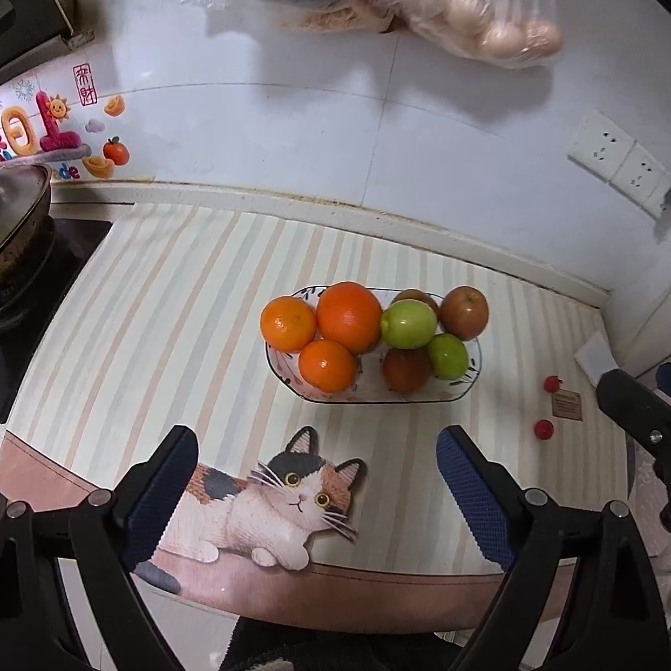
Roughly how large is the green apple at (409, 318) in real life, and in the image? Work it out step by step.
Physical size: about 5.3 cm
Edge pixels: (409, 299), (409, 349)
Apparent size = 349 - 299 = 50 px
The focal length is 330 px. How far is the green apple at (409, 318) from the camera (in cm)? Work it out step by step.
Distance = focal length * physical size / apparent size = 330 * 5.3 / 50 = 35.0 cm
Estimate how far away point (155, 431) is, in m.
0.347
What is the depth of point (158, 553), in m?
0.277
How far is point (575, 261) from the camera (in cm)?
45.8
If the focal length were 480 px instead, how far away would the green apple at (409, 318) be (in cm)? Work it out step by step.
Distance = focal length * physical size / apparent size = 480 * 5.3 / 50 = 50.9 cm
